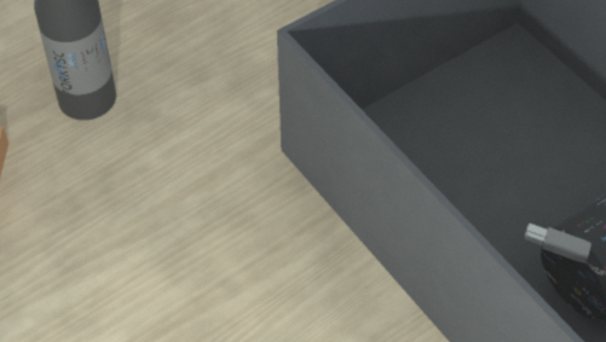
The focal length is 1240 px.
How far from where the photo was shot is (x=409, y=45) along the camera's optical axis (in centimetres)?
120.5

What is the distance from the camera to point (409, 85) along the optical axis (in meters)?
1.251

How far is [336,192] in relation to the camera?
1136mm

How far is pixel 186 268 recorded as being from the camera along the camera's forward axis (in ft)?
3.695

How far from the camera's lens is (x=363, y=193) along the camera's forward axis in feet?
3.554

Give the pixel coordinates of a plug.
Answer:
(559, 242)

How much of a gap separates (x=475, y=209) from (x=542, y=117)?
13.2 cm

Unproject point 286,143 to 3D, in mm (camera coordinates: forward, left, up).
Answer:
(1185, 16, 27)

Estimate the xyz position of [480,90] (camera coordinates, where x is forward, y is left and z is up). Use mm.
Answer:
(1246, -177, 81)

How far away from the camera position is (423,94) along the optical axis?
1243mm

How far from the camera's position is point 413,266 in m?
1.068

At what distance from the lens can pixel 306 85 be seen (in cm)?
107.3
